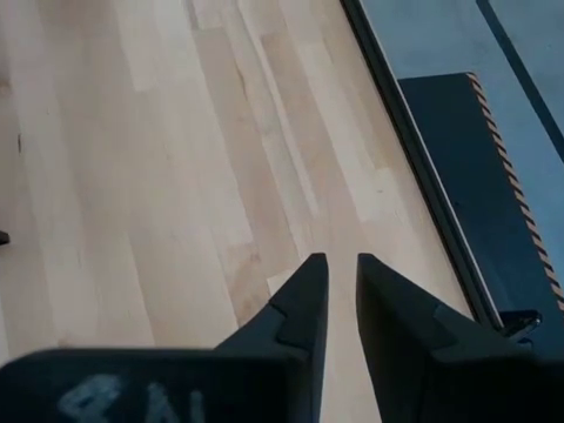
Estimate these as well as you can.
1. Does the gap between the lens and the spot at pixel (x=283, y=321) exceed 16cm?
no
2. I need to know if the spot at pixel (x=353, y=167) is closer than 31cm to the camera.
no
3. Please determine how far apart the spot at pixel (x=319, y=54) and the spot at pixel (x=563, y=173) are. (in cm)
~157.7cm
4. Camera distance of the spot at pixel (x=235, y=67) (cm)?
~54.4cm
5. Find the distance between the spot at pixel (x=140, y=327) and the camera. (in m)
~0.435m
